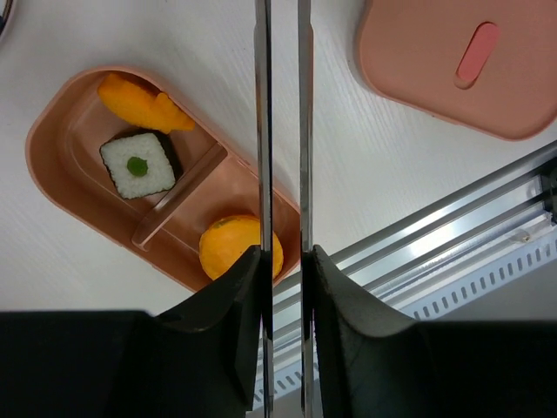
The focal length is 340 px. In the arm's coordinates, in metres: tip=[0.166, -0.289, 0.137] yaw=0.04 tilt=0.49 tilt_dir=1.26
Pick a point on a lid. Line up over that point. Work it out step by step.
Lid: at (473, 63)
Spot straight below the gripper: (285, 253)
Gap right in the picture ≈ 0.165 m
Gap up in the picture ≈ 0.075 m
Picture right, in the arm's axes = (cos(yaw), sin(yaw)) = (cos(0.04), sin(0.04)) = (0.999, 0.040)
Picture up, in the arm's axes = (-sin(yaw), cos(yaw)) = (-0.040, 0.999)
Move = gap right · picture right + gap up · picture up = 0.165 · (0.999, 0.040) + 0.075 · (-0.040, 0.999) = (0.162, 0.082) m
Goal = tip + move = (0.166, -0.289) + (0.162, 0.082) = (0.328, -0.207) m
Distance to move = √(0.162² + 0.082²) = 0.182 m
Lined up before the move (within 0.02 m)? 0.182 ≥ 0.02, so no
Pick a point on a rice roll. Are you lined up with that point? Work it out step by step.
Rice roll: at (142, 163)
Spot straight below the gripper: (285, 253)
Gap right in the picture ≈ -0.078 m
Gap up in the picture ≈ 0.017 m
Picture right, in the arm's axes = (cos(yaw), sin(yaw)) = (cos(0.04), sin(0.04)) = (0.999, 0.040)
Picture up, in the arm's axes = (-sin(yaw), cos(yaw)) = (-0.040, 0.999)
Move = gap right · picture right + gap up · picture up = -0.078 · (0.999, 0.040) + 0.017 · (-0.040, 0.999) = (-0.079, 0.014) m
Goal = tip + move = (0.166, -0.289) + (-0.079, 0.014) = (0.087, -0.275) m
Distance to move = √((-0.079)² + 0.014²) = 0.080 m
Lined up (within 0.02 m)? 0.080 ≥ 0.02, so no
